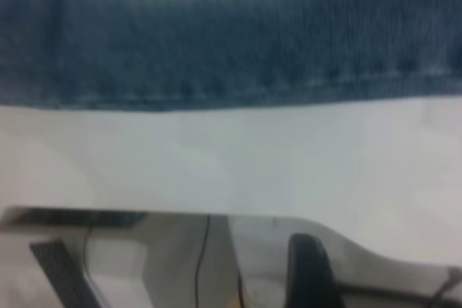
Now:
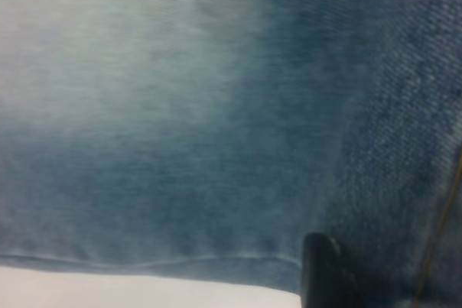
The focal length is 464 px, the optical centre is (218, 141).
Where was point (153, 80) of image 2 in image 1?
out of view
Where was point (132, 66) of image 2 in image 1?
out of view
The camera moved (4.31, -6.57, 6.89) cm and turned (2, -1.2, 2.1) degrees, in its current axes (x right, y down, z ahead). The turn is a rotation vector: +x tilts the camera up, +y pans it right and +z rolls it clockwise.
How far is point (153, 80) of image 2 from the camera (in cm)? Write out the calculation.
Same point in image 1: out of view, so can't triangulate
Depth by eye: about 15.0 cm
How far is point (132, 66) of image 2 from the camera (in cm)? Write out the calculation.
Same point in image 1: out of view, so can't triangulate
Depth by eye: about 15.0 cm
